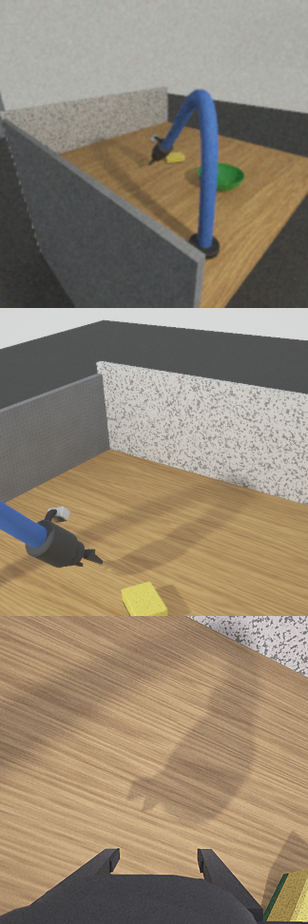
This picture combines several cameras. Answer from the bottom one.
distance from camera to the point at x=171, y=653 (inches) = 14.1
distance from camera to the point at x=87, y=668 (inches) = 10.7
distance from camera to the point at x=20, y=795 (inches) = 6.5
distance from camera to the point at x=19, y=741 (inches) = 7.5
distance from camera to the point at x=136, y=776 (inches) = 7.9
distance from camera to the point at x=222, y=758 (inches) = 9.7
